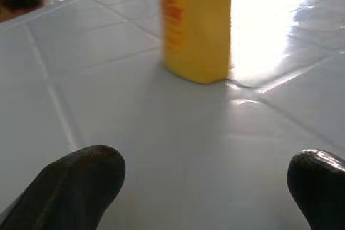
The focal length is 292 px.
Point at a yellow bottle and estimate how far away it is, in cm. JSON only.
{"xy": [196, 23], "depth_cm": 17.8}
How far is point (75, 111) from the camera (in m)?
0.182
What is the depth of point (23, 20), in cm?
37.1
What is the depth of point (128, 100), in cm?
19.1
